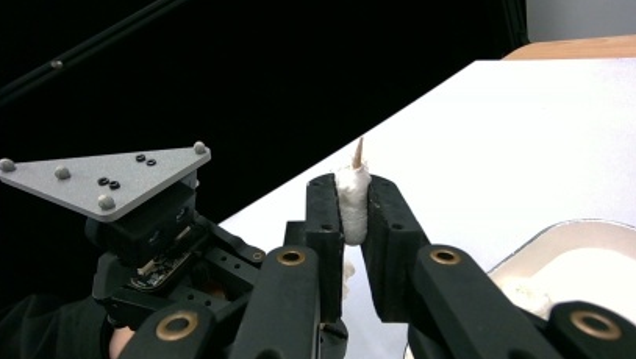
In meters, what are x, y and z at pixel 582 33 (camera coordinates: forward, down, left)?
(1.108, -0.481, -0.870)

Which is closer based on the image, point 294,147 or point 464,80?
point 464,80

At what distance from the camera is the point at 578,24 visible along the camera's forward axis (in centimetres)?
110.6

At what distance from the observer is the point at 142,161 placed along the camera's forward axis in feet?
0.542

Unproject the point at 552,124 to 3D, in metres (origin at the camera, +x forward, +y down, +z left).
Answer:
(0.321, -0.053, -0.224)

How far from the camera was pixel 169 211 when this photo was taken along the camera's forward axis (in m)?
0.164

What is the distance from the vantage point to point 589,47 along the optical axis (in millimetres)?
430

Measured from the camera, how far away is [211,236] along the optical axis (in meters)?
0.200

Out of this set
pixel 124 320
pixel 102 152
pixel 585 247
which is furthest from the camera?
pixel 102 152

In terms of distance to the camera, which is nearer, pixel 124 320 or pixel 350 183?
pixel 350 183

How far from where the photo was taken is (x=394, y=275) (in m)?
0.080

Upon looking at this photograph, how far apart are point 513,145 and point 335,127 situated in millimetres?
924

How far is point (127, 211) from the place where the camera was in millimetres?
144

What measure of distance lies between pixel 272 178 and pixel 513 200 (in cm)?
99.7

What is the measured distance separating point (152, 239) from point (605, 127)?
351 millimetres

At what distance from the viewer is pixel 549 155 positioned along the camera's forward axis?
288 millimetres

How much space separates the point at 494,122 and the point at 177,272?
0.351m

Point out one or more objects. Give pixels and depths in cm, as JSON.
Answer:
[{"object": "cotton wad", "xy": [352, 202], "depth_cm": 10.1}]
